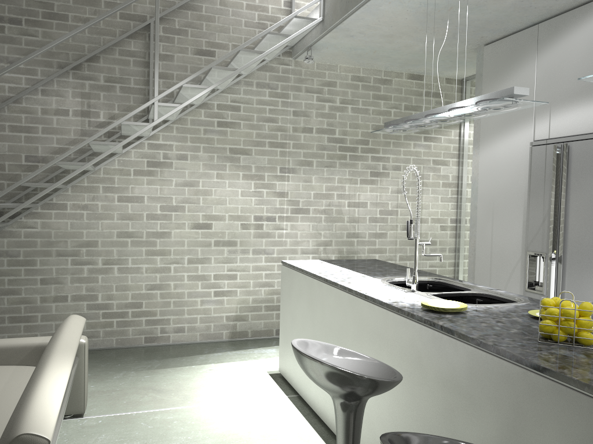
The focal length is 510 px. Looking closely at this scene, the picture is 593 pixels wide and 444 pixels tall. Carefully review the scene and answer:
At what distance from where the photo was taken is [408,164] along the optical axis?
597 centimetres

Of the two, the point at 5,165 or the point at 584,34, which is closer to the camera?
the point at 584,34

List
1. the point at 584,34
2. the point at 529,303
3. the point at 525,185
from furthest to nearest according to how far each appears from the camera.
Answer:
the point at 525,185 → the point at 584,34 → the point at 529,303

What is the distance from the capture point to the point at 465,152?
607 cm

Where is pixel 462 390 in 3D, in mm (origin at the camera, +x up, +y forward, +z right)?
(-670, 2037, 660)

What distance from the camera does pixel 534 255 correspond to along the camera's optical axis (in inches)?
166

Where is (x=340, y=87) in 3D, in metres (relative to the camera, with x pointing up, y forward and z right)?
(1.48, 5.65, 0.48)

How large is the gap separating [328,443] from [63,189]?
3.28 m

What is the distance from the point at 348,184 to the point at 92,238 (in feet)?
8.97

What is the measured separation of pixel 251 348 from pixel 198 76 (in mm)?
2783

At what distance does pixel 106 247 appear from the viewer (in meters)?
4.95

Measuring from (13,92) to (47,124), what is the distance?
0.39 metres

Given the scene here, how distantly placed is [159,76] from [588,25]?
3703mm

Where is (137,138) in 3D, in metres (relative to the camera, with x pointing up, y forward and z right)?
(0.81, 5.00, -1.55)

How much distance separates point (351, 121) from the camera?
18.8 ft

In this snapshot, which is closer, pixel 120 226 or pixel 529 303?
pixel 529 303

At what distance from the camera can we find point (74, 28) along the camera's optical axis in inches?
188

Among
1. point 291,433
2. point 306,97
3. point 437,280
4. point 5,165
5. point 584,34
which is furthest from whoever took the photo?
point 306,97

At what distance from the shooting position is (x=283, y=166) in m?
5.49

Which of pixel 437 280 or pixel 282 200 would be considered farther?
pixel 282 200

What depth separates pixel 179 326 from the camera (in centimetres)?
521

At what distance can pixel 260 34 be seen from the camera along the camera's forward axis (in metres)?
4.40

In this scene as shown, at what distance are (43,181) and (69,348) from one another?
2560 mm
